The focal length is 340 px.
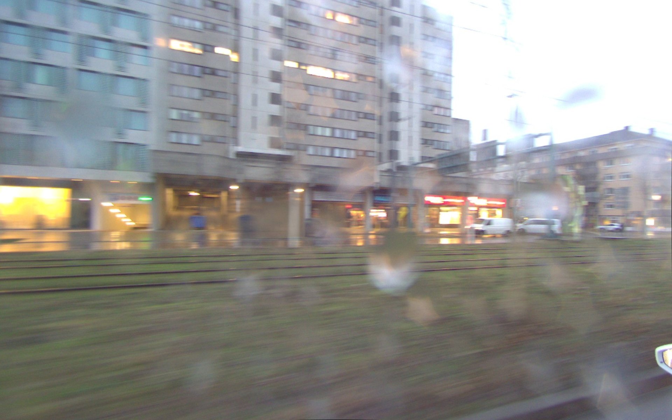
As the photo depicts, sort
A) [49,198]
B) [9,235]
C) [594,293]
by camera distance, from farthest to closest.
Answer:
[49,198] > [9,235] > [594,293]

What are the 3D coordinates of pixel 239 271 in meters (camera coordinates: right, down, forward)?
(-2.22, 1.26, 7.71)

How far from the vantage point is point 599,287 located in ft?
22.5

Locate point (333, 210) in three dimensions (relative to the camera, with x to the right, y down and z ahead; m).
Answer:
(-0.66, -0.23, 44.16)

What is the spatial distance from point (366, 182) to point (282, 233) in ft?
41.6

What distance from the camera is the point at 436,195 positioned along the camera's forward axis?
35.2 metres

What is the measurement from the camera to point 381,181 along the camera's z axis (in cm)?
3862

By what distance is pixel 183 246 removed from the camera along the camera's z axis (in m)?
13.5

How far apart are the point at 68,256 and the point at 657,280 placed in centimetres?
1494

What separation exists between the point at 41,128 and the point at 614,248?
3947 cm

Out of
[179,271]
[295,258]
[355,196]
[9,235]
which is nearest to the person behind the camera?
[179,271]

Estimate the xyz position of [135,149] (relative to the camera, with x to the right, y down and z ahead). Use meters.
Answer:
(-17.97, -5.38, 30.50)

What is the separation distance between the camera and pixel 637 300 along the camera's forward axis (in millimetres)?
5790

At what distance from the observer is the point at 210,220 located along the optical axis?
134ft

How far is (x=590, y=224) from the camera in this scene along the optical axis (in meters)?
60.3

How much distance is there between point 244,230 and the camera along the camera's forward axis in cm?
2818

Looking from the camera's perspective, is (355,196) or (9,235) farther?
(355,196)

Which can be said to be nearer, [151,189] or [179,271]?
[179,271]

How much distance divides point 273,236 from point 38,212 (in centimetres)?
2026

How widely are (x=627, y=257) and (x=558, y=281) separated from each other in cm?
704

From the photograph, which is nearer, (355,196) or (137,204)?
(355,196)

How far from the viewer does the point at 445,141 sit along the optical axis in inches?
2339

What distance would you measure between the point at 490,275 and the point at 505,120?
4.62 meters
